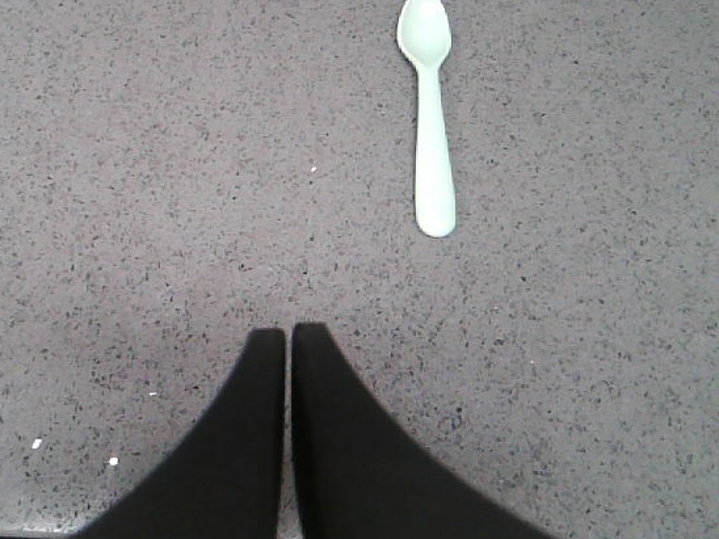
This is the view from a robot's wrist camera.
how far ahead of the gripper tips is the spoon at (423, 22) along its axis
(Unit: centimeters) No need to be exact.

30 centimeters

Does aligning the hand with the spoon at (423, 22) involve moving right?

yes

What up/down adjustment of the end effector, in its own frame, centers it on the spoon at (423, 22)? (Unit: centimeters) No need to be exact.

up by 3 centimeters

